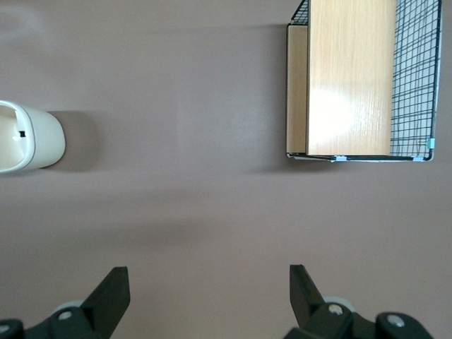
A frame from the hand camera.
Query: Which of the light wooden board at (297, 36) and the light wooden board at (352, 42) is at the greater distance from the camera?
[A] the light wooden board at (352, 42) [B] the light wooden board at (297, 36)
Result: B
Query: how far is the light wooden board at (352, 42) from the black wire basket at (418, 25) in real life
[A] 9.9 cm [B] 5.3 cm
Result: A
